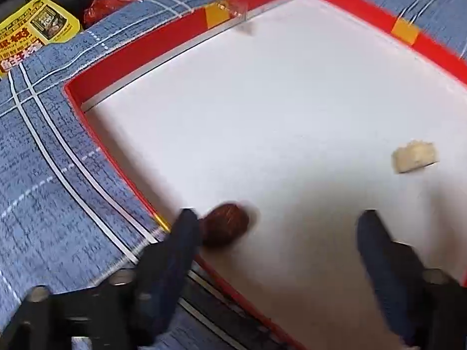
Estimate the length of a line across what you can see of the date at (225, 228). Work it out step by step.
Physical span ~ 1.8 cm
Opposite edges: (212, 210), (235, 242)
Span in pixels = sqrt((235 - 212)**2 + (242 - 210)**2) = 39 px
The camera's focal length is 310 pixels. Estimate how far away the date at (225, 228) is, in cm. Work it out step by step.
Distance from the camera = focal length * physical span / span in pixels = 310 * 1.8 / 39 = 14.3 cm
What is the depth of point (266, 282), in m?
0.14
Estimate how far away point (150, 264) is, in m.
0.08
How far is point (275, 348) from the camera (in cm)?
11.9
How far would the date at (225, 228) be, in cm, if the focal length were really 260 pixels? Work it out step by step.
Distance from the camera = focal length * physical span / span in pixels = 260 * 1.8 / 39 = 12.0 cm
